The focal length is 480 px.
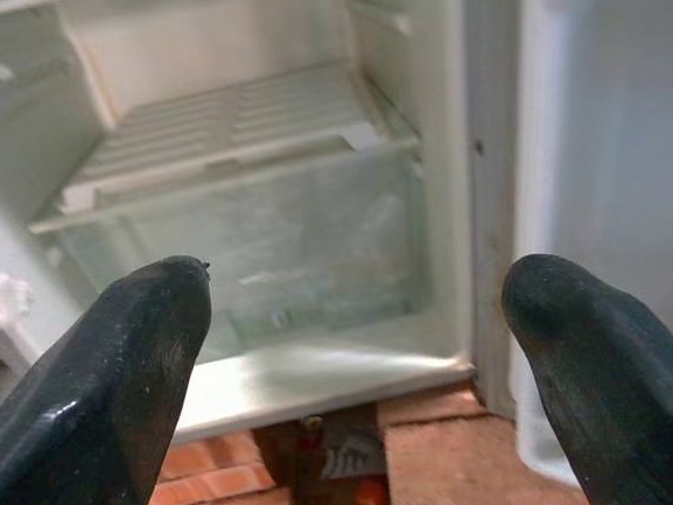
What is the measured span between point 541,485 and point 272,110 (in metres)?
0.466

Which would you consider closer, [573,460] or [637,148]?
[573,460]

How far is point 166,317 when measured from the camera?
0.248 feet

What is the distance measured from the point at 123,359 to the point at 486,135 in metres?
0.286

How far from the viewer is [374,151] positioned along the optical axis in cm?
45.2

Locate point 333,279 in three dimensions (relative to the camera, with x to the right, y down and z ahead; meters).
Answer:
(-0.004, 0.031, 0.544)

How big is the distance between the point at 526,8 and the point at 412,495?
430mm

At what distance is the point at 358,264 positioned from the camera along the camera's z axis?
0.535m

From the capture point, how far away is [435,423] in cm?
51.9

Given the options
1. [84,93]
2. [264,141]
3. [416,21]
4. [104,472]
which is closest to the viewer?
[104,472]

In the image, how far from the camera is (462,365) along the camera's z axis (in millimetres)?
511

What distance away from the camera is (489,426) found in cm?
50.2

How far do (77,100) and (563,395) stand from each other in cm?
66.8

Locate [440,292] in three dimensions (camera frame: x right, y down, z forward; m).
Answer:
(0.111, 0.043, 0.513)

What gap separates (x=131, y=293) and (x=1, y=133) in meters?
0.476

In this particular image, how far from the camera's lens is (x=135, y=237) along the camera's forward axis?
18.94 inches

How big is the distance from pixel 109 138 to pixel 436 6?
16.06 inches

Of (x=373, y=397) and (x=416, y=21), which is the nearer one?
(x=416, y=21)

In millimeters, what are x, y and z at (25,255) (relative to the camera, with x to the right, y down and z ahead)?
(-290, 3, 438)

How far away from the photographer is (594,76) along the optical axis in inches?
8.44

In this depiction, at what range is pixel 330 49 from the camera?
64.3 centimetres

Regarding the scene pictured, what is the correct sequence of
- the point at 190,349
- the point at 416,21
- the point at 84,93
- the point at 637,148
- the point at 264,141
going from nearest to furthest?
the point at 190,349 → the point at 637,148 → the point at 416,21 → the point at 264,141 → the point at 84,93
